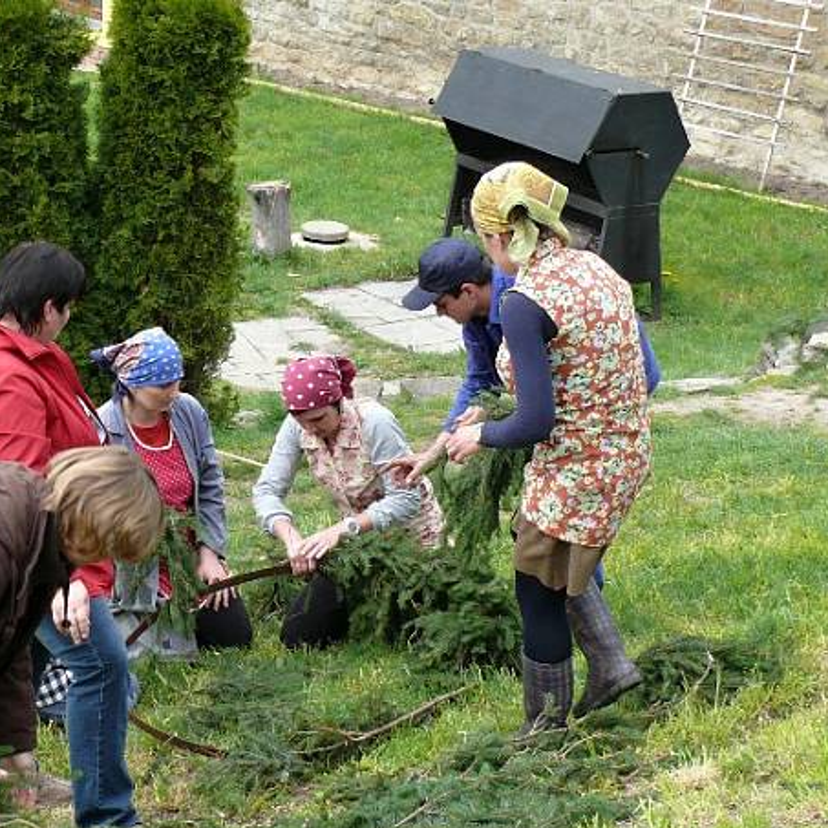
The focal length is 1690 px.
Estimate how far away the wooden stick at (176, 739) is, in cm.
572.3
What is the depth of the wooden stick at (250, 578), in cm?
633.6
